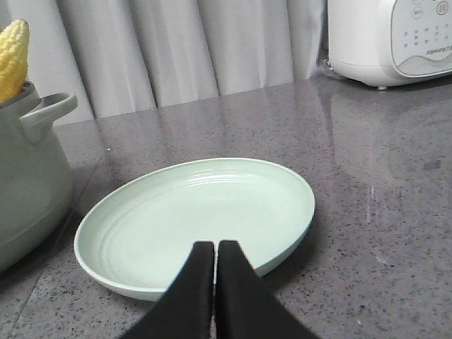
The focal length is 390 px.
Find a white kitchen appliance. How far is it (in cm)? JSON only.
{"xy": [390, 41], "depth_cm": 56.4}
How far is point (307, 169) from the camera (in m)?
0.42
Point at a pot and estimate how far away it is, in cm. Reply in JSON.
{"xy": [18, 174], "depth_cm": 31.9}
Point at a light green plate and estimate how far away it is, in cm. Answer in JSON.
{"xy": [133, 241], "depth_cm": 33.8}
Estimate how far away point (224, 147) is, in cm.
52.9
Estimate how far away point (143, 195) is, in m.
0.40
